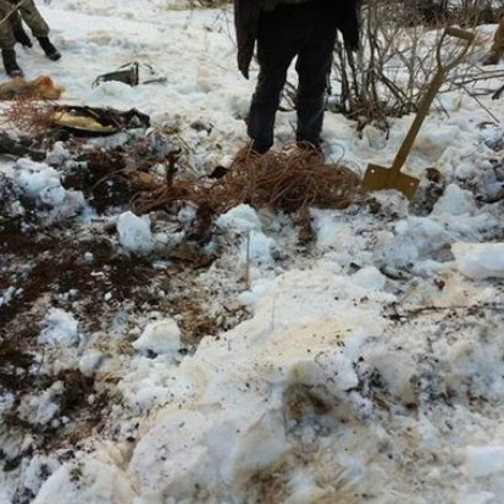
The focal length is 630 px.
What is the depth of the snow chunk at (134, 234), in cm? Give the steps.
Edge pixels: (131, 211), (131, 252)
Real size ≈ 18.9 cm
Size in the image = 252 − 211 = 41 px
Depth = focal length × real size ÷ size in the image = 630 × 18.9 ÷ 41 = 290.4 cm
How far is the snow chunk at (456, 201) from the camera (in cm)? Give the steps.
Edge pixels: (433, 206), (475, 206)
Real size ≈ 20.6 cm
Size in the image = 475 − 433 = 42 px
Depth = focal length × real size ÷ size in the image = 630 × 20.6 ÷ 42 = 309.0 cm
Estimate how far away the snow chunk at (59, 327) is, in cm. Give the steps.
Edge pixels: (39, 337), (79, 337)
Real size ≈ 15.9 cm
Size in the image = 79 − 39 = 40 px
Depth = focal length × real size ÷ size in the image = 630 × 15.9 ÷ 40 = 250.4 cm
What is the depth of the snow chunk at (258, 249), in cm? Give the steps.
Edge pixels: (260, 231), (260, 264)
Real size ≈ 15.0 cm
Size in the image = 264 − 231 = 33 px
Depth = focal length × real size ÷ size in the image = 630 × 15.0 ÷ 33 = 286.4 cm
